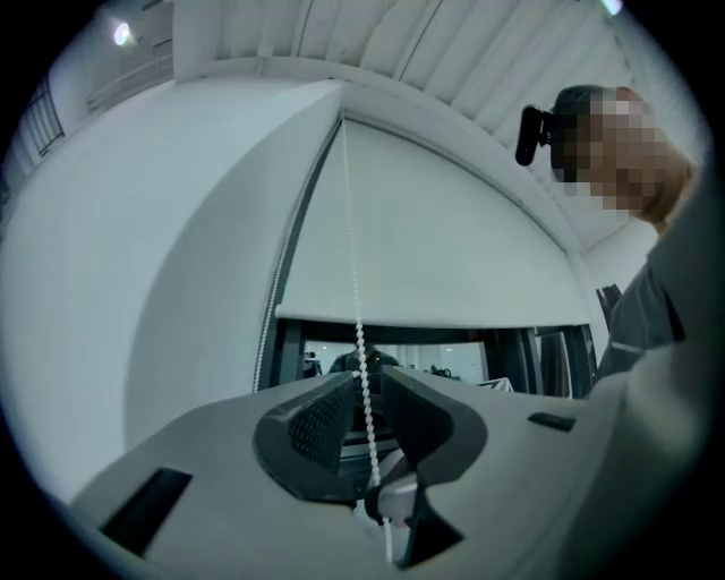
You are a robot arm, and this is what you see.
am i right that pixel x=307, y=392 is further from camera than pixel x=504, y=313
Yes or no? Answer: no
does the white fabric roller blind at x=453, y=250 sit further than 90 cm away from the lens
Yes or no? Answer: no
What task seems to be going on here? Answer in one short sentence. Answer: A gripper is being used to handle the beaded chain of a window blind.
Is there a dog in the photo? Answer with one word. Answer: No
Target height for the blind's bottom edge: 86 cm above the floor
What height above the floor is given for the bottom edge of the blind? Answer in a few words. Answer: 86 cm
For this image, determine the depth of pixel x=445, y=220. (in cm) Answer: 53.9 cm
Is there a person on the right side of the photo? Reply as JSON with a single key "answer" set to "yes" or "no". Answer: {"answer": "yes"}
